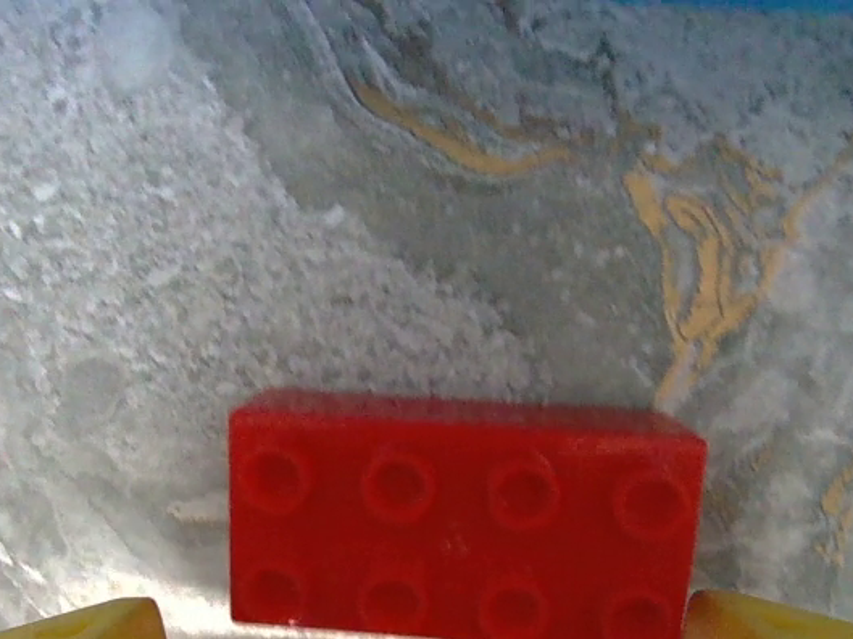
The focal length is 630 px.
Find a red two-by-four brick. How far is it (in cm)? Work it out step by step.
Position in the image: (453, 520)
Edge pixels: (230, 505), (694, 535)
Span in the image = sqrt((694 - 230)**2 + (535 - 505)**2) = 465 px
Actual span ~ 6.3 cm
Distance from the camera = focal length * actual span / span in the image = 630 * 6.3 / 465 = 8.5 cm
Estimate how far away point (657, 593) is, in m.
0.085
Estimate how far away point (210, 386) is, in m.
0.104
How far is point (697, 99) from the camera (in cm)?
9.1
